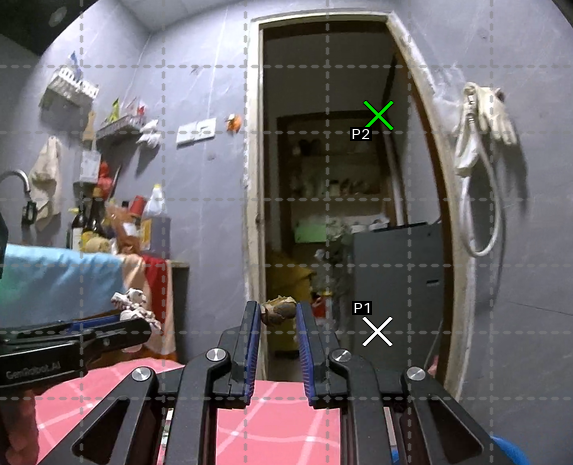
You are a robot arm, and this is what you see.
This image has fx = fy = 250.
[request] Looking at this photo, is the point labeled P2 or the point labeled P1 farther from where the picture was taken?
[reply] the point labeled P2
